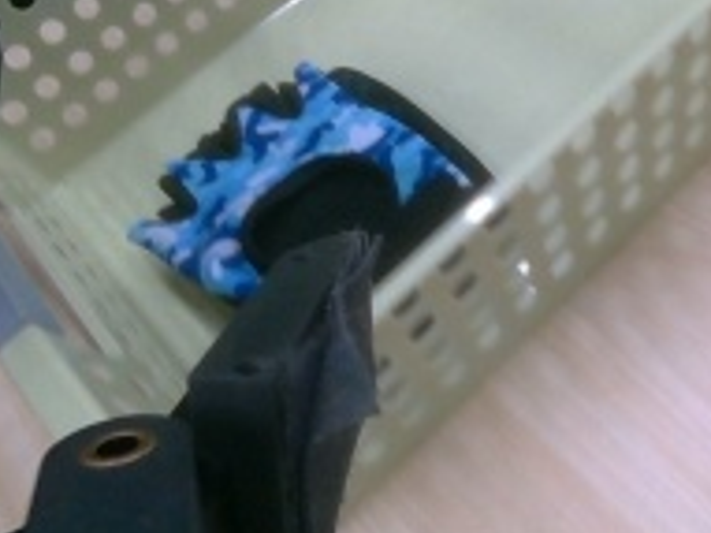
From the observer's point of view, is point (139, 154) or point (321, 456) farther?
point (139, 154)

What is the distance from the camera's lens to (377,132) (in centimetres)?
27.6

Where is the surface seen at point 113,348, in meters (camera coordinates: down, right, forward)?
(0.023, -0.066, 0.245)

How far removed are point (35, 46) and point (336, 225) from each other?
0.463 ft

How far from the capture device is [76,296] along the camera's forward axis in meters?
0.259

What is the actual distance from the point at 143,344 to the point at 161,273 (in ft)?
0.152

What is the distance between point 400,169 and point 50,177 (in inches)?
6.10

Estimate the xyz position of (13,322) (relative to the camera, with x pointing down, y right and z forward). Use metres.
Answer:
(0.013, -0.079, 0.210)

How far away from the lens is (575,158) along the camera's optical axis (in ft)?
0.623

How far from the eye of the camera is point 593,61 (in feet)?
0.935

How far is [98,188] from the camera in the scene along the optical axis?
0.344m

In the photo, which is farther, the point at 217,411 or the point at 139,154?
the point at 139,154

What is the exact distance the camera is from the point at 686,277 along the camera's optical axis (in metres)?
0.236

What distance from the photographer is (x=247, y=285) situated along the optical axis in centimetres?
27.1

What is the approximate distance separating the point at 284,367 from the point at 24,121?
0.965 feet

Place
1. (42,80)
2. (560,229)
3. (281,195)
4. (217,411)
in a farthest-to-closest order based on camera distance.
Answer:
(42,80) > (281,195) > (560,229) > (217,411)

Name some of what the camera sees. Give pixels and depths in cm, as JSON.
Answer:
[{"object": "pale green perforated basket", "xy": [616, 102], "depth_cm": 18.6}]

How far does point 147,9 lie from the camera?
1.107 feet
